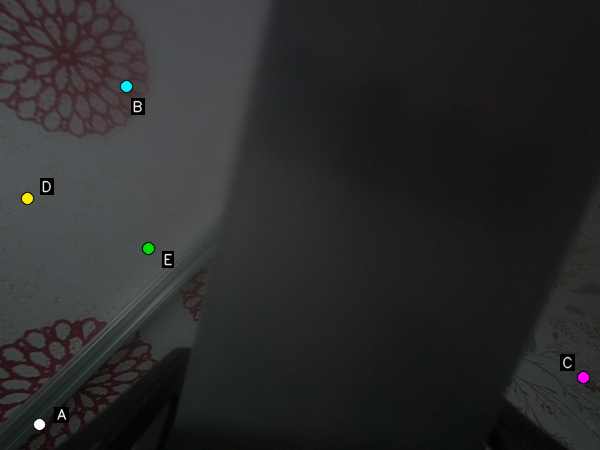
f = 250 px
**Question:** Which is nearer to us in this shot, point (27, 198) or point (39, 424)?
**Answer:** point (27, 198)

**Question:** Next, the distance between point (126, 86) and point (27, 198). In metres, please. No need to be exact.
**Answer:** That's roughly 0.18 m.

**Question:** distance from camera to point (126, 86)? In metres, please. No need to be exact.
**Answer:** Maybe 0.33 m.

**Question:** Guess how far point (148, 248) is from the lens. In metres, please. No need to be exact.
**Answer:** That's 0.39 m.

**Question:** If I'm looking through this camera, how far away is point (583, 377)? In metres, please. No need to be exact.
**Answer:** Roughly 0.32 m from the viewpoint.

